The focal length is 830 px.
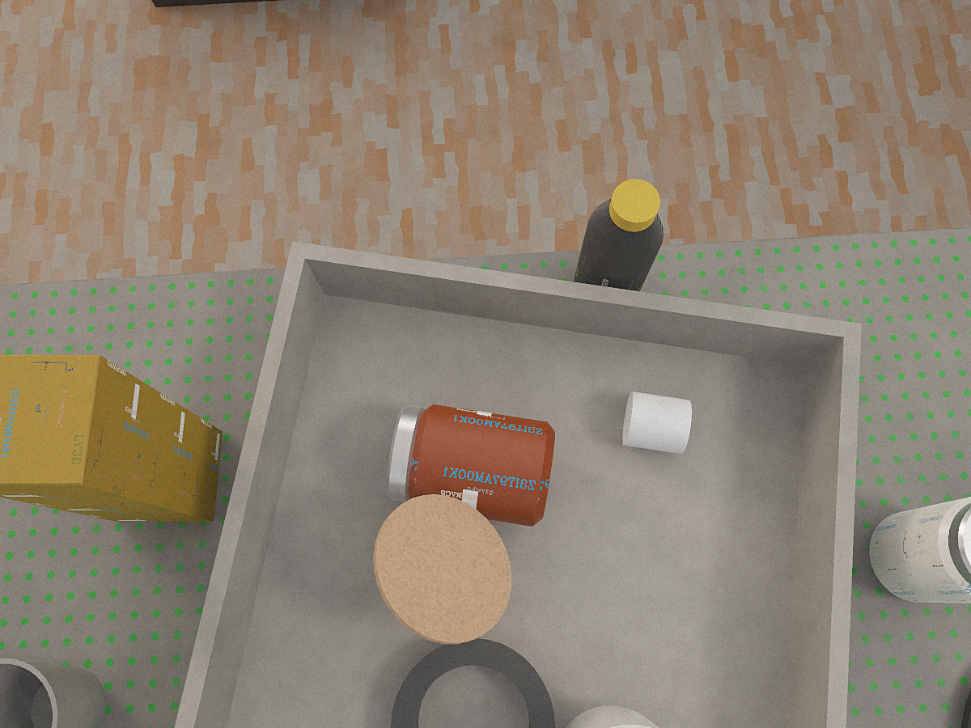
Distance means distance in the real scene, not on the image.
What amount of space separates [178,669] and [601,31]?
63.12 inches

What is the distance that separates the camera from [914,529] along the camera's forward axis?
53.6 centimetres

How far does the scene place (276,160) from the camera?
172.0 cm

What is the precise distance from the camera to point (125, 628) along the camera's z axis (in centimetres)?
59.1

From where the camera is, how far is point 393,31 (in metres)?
1.803

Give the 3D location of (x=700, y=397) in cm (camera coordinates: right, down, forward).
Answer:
(16.3, 2.5, 62.9)

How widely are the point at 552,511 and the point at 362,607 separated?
152mm

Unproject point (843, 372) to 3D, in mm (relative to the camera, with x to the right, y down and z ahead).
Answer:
(241, 6, 559)

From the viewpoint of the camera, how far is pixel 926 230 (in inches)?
26.31

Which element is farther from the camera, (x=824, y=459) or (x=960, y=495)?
(x=960, y=495)

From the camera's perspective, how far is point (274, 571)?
597 mm

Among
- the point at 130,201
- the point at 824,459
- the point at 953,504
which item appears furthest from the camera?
the point at 130,201

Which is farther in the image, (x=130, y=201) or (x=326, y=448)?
(x=130, y=201)

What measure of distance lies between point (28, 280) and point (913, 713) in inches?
65.70

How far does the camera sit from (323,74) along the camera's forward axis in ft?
5.825

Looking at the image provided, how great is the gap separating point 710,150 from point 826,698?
4.581ft

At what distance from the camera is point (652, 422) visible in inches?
23.01
